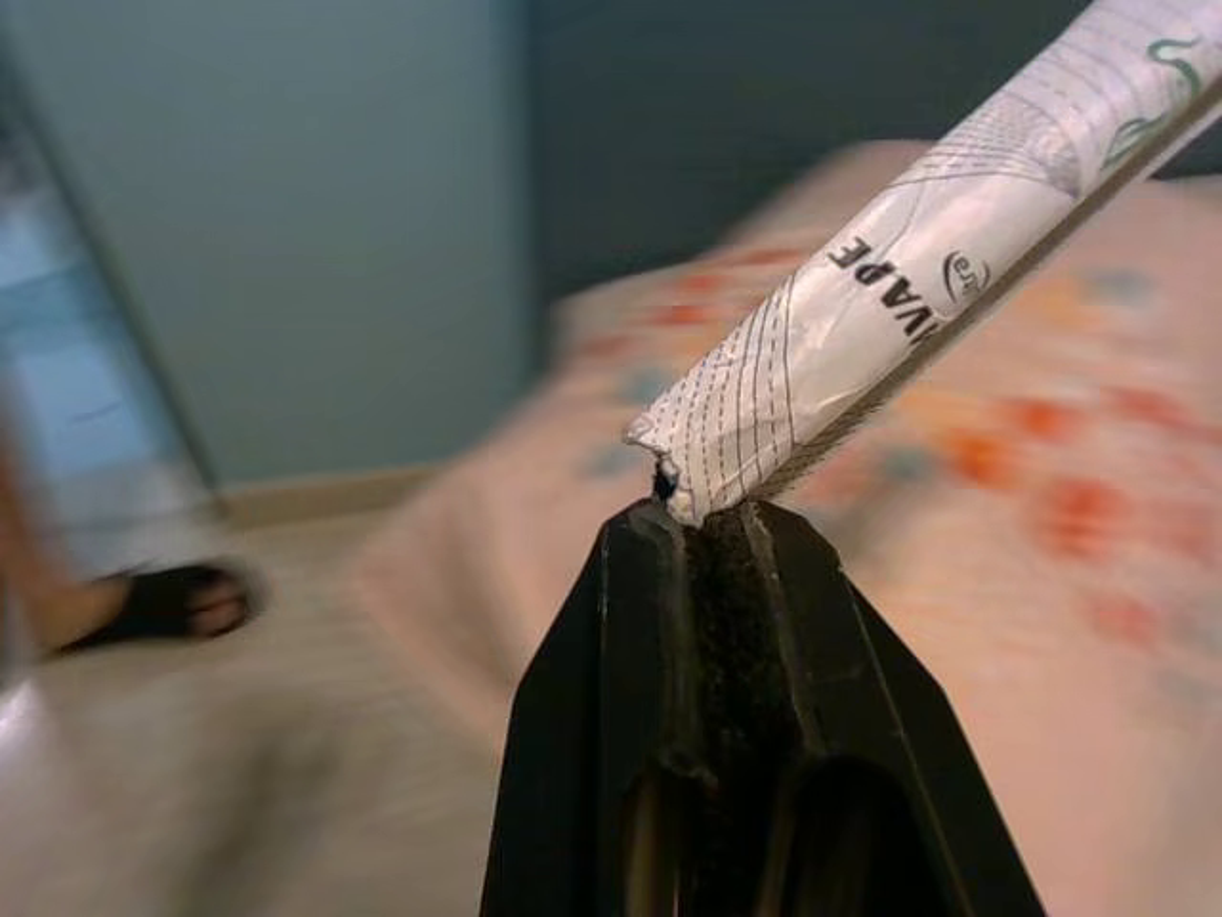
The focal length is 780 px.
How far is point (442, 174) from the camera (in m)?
0.804
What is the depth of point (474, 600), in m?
0.343
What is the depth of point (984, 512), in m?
0.298
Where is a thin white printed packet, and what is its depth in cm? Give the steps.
Position in the image: (917, 306)
Endpoints: (886, 189), (984, 300)
Apparent size = sqrt((984 - 886)^2 + (300 - 189)^2) = 148 px
True size ≈ 1.9 cm
Depth = focal length * true size / apparent size = 780 * 1.9 / 148 = 10.0 cm
